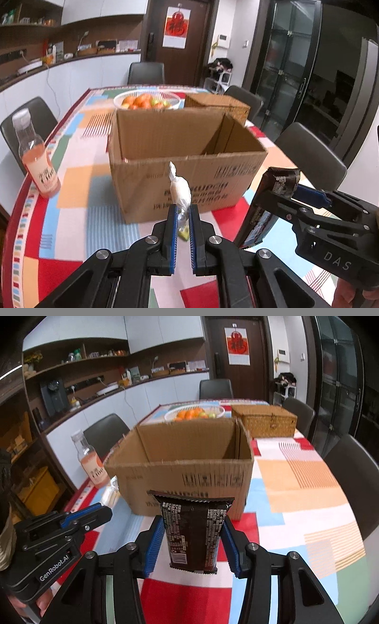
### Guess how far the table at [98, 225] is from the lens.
0.233 m

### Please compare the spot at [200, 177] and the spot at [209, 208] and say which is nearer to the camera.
The spot at [200, 177]

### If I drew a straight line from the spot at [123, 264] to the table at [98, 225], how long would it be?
0.235 m

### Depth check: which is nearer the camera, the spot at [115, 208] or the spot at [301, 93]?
The spot at [115, 208]

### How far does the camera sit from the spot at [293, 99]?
1.288 m

